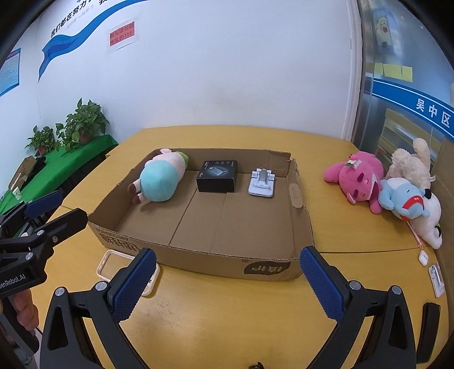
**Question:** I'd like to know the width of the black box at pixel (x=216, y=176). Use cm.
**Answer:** 10.5 cm

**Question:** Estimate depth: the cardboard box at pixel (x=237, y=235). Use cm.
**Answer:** 36.4 cm

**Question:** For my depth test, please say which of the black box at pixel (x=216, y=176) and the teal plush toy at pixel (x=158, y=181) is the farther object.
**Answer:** The black box

